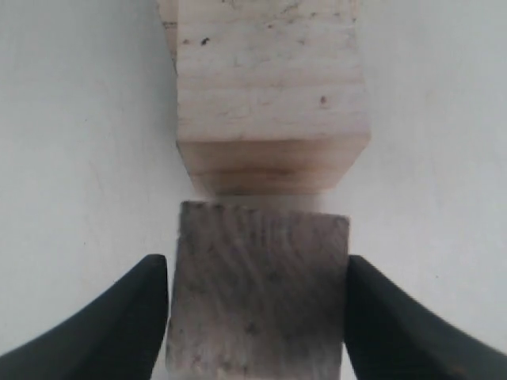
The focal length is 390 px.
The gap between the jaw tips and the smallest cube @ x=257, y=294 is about 0.017 metres.
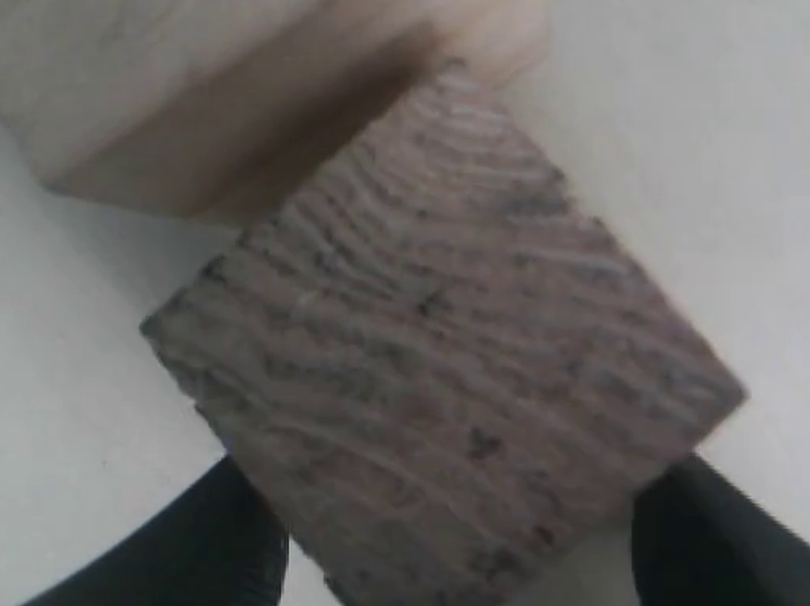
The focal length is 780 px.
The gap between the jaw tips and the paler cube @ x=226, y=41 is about 0.074 metres.
